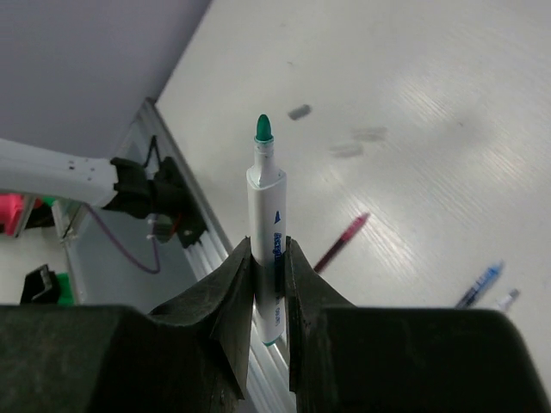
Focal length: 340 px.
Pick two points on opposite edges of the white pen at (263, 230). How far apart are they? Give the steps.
Actual span ≈ 1.2 cm
Edge pixels: (250, 231), (285, 229)
Span in pixels = √((285 − 250)² + (231 − 229)²) = 35 px
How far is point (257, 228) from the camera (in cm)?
11.2
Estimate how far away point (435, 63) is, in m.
0.381
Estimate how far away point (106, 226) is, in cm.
86.2
